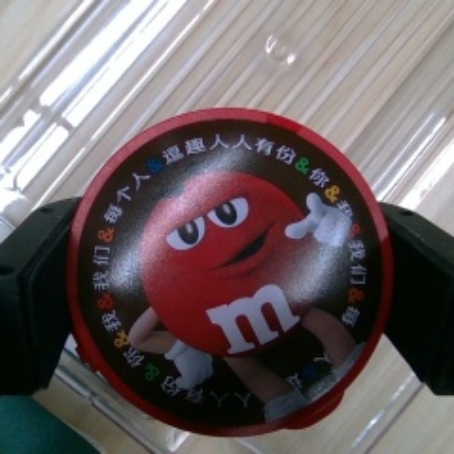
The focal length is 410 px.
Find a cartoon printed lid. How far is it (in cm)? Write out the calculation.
Position in the image: (229, 261)
Edge pixels: (69, 271), (390, 271)
Span in pixels = 390 - 69 = 321 px
True span ~ 5.9 cm
Distance = focal length * true span / span in pixels = 410 * 5.9 / 321 = 7.5 cm
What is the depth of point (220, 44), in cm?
17.3
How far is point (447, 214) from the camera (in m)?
0.176
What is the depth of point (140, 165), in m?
0.072
